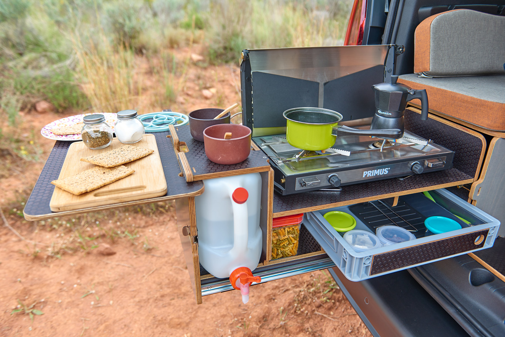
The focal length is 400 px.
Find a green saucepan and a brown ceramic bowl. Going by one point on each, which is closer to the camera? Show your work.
Green saucepan: pixel (323, 128), depth ≈ 101.7 cm
Brown ceramic bowl: pixel (227, 146), depth ≈ 89.6 cm
Compare the depths: 89.6 < 101.7
Closer to the camera: brown ceramic bowl
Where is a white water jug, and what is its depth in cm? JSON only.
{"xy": [230, 228], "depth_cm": 97.3}
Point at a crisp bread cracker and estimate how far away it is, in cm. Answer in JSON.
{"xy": [92, 179], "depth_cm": 84.6}
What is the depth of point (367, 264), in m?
0.975
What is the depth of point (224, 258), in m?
0.977
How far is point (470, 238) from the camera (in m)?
1.057
